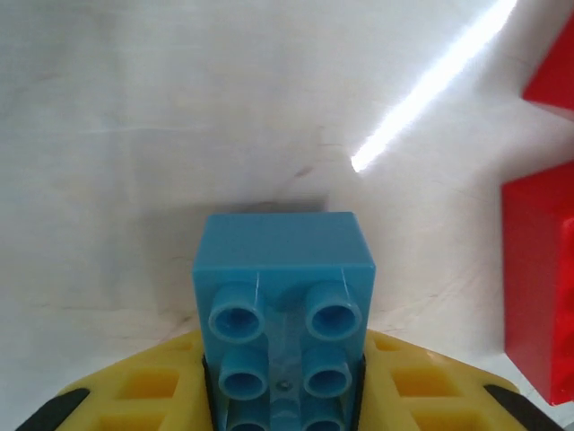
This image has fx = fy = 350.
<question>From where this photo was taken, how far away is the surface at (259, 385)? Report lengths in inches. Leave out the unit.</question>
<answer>2.6</answer>
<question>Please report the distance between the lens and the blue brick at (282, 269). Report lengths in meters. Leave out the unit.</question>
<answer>0.060</answer>
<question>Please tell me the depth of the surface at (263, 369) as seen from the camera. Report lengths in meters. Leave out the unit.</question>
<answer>0.066</answer>
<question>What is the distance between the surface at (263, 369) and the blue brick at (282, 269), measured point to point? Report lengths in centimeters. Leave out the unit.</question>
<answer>2.1</answer>
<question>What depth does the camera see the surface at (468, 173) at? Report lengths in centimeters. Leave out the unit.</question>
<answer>8.3</answer>
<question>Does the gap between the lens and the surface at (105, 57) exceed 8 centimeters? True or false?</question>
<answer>false</answer>
